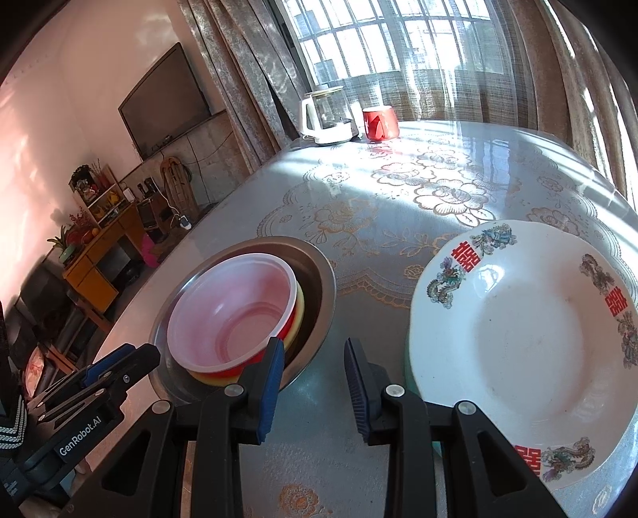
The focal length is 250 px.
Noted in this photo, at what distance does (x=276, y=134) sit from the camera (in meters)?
0.967

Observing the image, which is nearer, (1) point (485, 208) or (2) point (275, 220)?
(1) point (485, 208)

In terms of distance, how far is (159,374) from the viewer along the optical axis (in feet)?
0.515

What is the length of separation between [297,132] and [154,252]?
1.683 metres

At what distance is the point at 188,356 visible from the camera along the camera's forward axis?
16.7 centimetres

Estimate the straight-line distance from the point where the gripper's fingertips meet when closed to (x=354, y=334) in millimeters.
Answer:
74

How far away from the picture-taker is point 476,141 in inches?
16.71

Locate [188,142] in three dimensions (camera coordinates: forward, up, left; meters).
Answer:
(1.369, 0.961, 0.885)

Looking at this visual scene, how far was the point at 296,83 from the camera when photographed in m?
0.840

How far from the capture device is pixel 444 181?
1.062 ft

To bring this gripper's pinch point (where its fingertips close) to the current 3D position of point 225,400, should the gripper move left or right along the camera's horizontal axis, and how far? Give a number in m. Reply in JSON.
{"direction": "left", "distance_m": 0.030}

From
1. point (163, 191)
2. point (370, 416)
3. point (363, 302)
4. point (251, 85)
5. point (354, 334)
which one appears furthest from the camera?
point (163, 191)

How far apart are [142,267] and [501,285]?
3.003 m

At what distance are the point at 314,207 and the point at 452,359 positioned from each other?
30.3 centimetres

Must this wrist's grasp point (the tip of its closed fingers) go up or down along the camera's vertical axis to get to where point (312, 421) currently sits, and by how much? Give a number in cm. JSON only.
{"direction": "down", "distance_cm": 6.5}

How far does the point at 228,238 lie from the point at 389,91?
989 millimetres

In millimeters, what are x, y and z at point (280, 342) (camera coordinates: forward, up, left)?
(113, -31, 16)

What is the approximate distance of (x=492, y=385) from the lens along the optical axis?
0.118 m

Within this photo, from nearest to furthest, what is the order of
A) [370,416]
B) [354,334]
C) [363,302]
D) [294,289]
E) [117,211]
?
1. [370,416]
2. [294,289]
3. [354,334]
4. [363,302]
5. [117,211]

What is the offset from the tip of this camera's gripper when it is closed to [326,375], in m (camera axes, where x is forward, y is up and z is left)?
(0.047, -0.038, -0.008)

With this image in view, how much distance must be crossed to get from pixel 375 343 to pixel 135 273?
293.1 cm

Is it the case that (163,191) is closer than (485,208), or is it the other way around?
(485,208)

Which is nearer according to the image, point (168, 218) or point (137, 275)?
point (168, 218)

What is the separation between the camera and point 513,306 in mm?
137

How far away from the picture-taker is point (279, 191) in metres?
0.464

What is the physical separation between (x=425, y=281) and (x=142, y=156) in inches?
92.44

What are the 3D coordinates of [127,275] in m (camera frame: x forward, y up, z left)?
(2.239, 0.027, 2.151)
